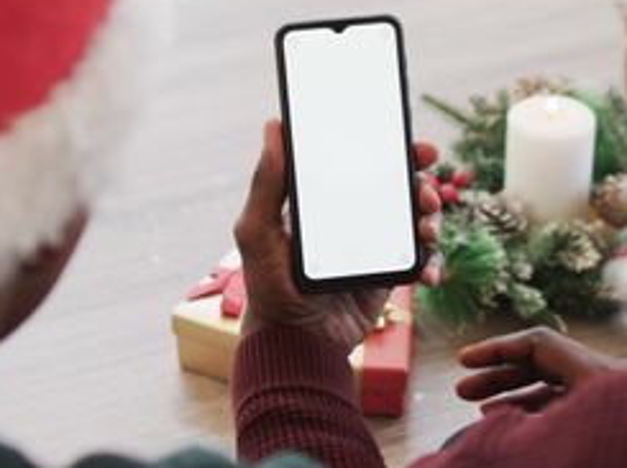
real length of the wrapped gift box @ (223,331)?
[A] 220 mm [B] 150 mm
B
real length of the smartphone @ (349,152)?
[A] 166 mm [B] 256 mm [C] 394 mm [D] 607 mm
A
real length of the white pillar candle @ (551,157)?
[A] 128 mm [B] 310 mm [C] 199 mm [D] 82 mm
D
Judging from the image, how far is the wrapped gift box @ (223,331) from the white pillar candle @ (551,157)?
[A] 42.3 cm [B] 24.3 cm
B
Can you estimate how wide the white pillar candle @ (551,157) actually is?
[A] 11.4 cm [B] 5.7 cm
B
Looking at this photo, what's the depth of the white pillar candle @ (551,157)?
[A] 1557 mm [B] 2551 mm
A
